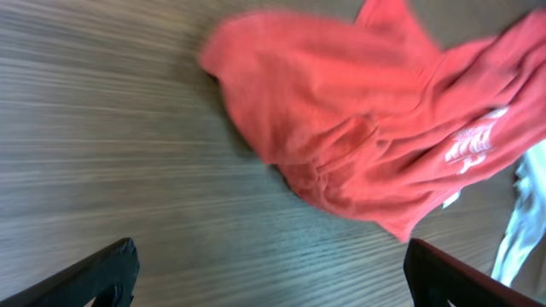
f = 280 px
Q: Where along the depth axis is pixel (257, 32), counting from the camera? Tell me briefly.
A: The range from the camera to pixel (257, 32) is 15.7cm.
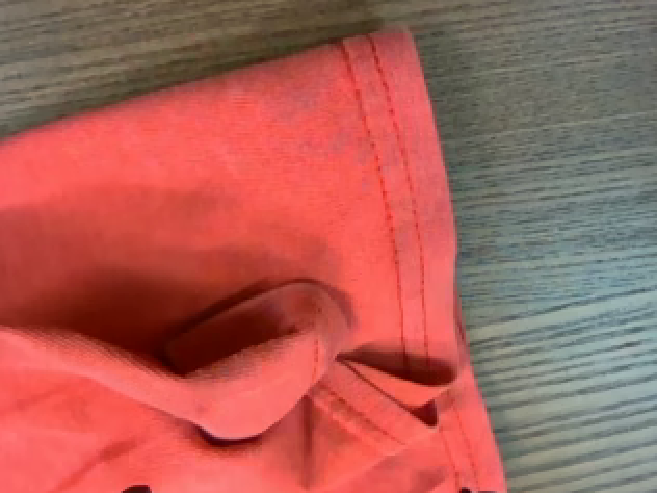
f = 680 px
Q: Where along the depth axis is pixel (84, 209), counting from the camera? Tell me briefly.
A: The range from the camera to pixel (84, 209) is 16.4cm.
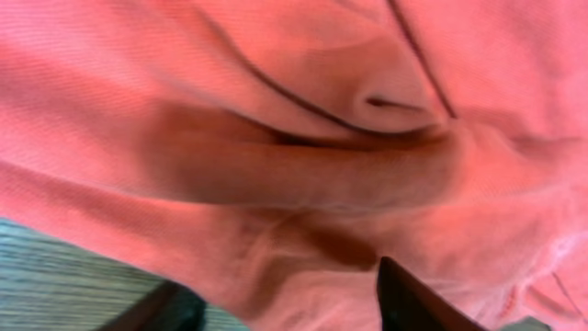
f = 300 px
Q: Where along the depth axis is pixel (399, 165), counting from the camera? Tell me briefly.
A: The range from the camera to pixel (399, 165) is 9.2cm.
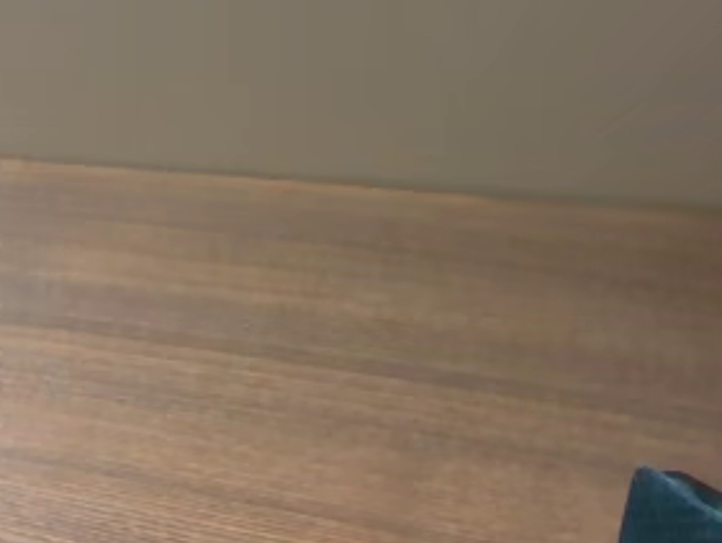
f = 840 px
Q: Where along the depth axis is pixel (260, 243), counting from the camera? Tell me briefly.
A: The range from the camera to pixel (260, 243) is 55.1cm.
